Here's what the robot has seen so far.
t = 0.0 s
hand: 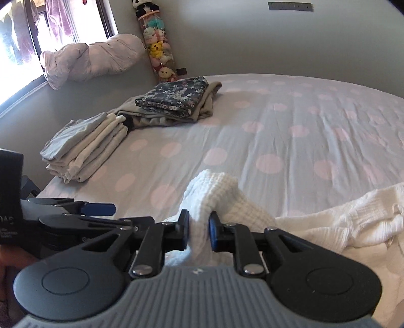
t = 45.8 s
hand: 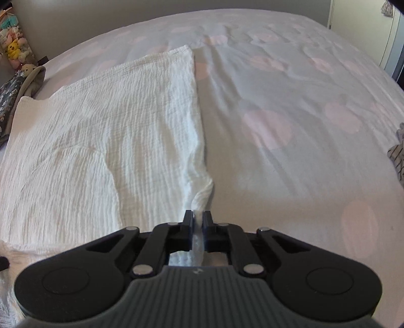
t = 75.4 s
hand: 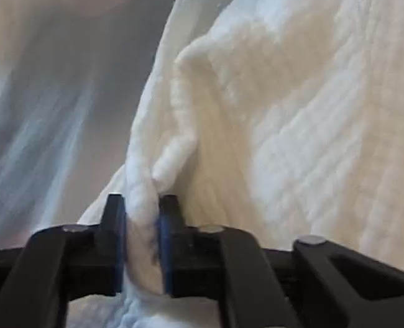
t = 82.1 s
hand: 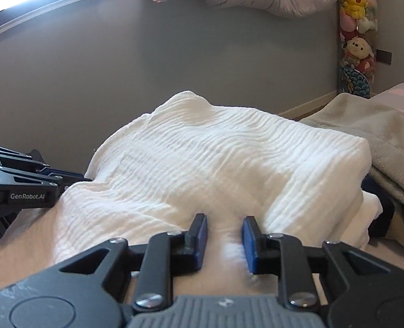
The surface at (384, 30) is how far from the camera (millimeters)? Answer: 1219
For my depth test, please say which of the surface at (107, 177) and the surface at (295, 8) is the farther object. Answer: surface at (295, 8)
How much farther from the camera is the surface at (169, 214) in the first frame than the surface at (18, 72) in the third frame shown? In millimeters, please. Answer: 183
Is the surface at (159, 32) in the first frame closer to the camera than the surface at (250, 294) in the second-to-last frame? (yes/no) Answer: No
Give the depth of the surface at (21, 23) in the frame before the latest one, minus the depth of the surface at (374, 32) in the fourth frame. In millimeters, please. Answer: -1001
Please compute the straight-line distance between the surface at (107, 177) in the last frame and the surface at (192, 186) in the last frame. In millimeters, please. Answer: 78
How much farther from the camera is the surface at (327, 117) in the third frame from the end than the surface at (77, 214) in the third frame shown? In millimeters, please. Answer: 48
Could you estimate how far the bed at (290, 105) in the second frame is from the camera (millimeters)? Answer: 258
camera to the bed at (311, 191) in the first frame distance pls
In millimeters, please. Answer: 368
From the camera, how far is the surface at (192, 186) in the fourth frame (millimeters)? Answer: 150
